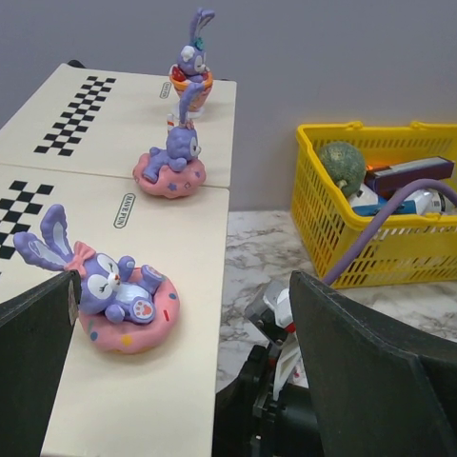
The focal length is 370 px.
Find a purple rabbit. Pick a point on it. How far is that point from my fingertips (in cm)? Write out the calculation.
Where the fingertips would meet: pixel (183, 280), depth ≈ 14.9 cm
Purple rabbit: pixel (109, 294), depth ≈ 21.4 cm
Ahead = object depth − fingertip depth = 21.4 − 14.9 = 6.5 cm
Right of the fingertips ≈ -4.6 cm
Down from the fingertips ≈ 1.7 cm
Distance = √(ahead² + right² + down²) = √(6.5² + (-4.6)² + 1.7²) = 8.1 cm
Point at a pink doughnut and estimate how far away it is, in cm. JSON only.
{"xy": [126, 337], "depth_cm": 21.7}
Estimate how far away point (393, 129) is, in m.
0.859
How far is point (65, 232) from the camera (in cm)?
21.5
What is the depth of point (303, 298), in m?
0.130
